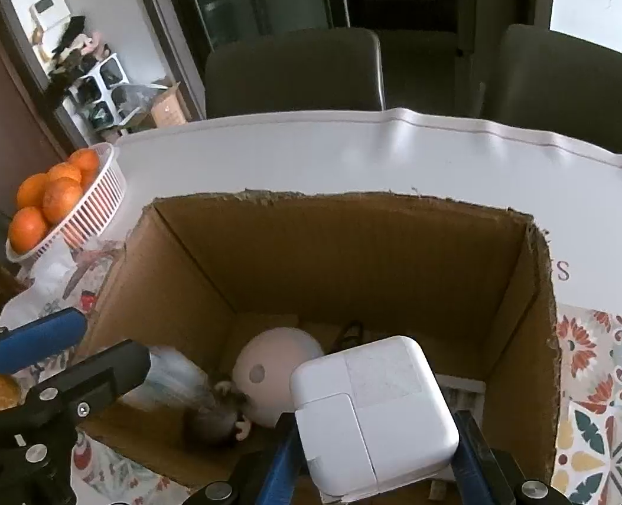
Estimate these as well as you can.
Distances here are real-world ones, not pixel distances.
The point at column 466, row 79 lies at a distance from the point at column 278, row 197 of about 1.509 m.
The picture puts the point at column 596, row 200 at a depth of 0.334 m.
The straight-line distance between the point at column 111, row 487 and the point at column 472, row 138 is 0.585 m.
In this image, the point at column 273, row 144 is behind the point at column 472, row 138 by roughly 0.083 m.
In the real scene, the point at column 534, row 76 and the point at column 273, row 144 are separated by 0.473 m, point to point.
In this image, the depth of the point at column 278, row 197 is roughly 0.197 m.
Of the point at column 466, row 79 and the point at column 111, row 487, the one with the larger depth is the point at column 466, row 79.
The point at column 534, row 76 appears at a camera distance of 0.517 m.
